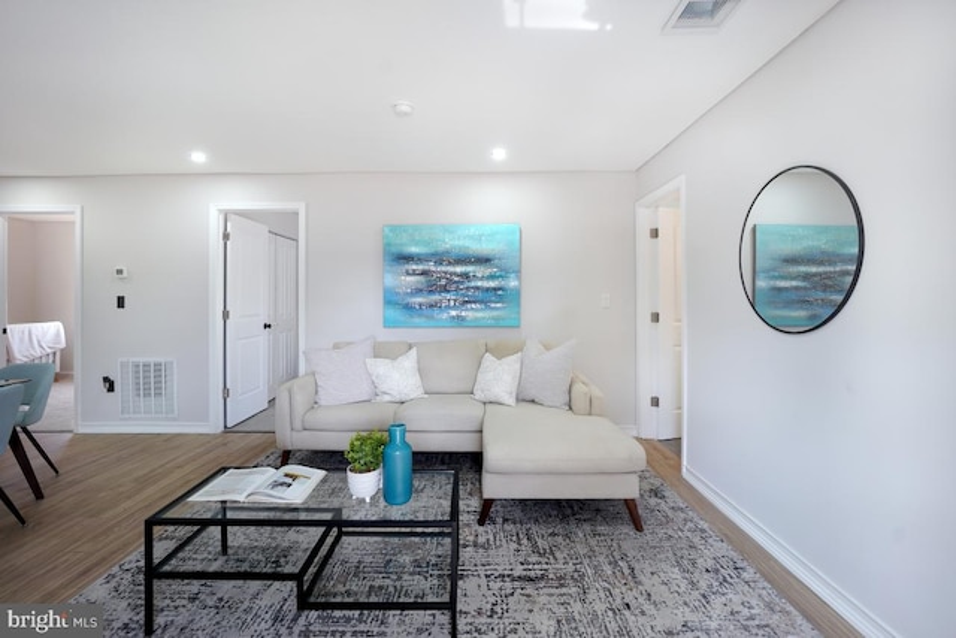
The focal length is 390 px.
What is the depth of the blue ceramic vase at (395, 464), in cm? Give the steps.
Opposite edges: (397, 423), (397, 505)
Actual size ≈ 34.0 cm
Apparent size = 505 - 423 = 82 px
Distance from the camera = focal length × actual size / apparent size = 390 × 34.0 / 82 = 161.7 cm
